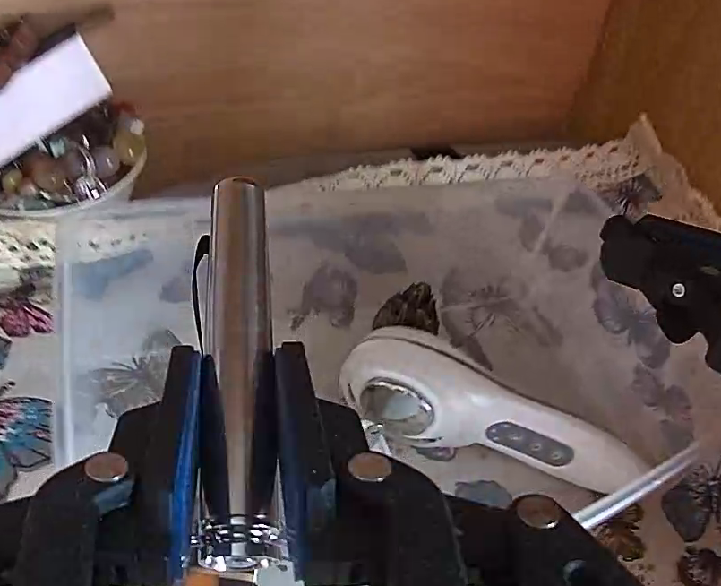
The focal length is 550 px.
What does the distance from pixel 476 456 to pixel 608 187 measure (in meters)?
0.285

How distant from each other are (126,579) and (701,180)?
18.28 inches

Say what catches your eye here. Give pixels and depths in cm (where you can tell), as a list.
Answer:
- silver metal cylinder (240, 289): 12.9 cm
- clear plastic bin (96, 271)

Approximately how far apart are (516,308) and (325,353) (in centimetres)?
11.8

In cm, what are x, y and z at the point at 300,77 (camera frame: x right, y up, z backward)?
(-3.7, 14.5, -35.0)

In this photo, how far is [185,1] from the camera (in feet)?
0.915

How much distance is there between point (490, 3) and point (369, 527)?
39.9 centimetres

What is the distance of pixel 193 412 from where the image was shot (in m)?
0.095

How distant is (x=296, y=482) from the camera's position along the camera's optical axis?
79mm

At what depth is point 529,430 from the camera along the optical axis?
0.705 feet

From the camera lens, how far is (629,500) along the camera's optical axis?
0.149 metres

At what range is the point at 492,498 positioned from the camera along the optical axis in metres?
0.221

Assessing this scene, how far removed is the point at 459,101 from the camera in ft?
1.400

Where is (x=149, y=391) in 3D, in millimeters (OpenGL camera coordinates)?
(-87, -43, -218)

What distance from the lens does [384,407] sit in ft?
0.708

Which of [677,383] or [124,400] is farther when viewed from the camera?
[677,383]

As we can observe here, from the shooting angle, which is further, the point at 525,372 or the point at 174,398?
the point at 525,372

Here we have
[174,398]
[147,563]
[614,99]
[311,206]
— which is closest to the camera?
[147,563]
